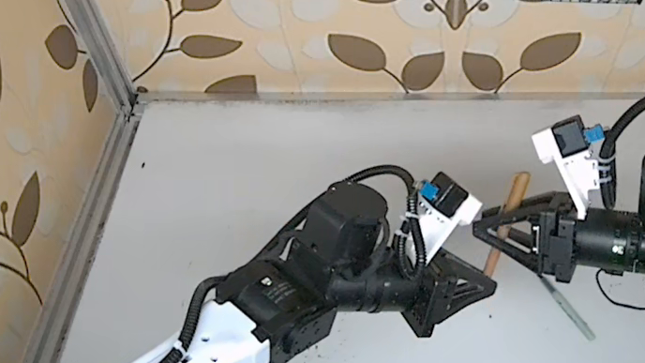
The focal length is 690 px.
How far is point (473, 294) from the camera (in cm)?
70.6
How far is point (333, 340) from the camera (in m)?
0.940
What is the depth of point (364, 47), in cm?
117.9
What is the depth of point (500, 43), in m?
1.176
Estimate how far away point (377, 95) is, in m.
1.246
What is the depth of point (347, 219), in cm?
56.9
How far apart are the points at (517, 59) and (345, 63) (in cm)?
30.3
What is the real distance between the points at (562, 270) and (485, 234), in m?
0.088
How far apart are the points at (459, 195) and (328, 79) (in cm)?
63.5
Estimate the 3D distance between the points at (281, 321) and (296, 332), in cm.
1.7
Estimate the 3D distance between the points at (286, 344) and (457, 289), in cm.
21.9
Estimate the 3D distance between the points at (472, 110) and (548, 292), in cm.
38.1
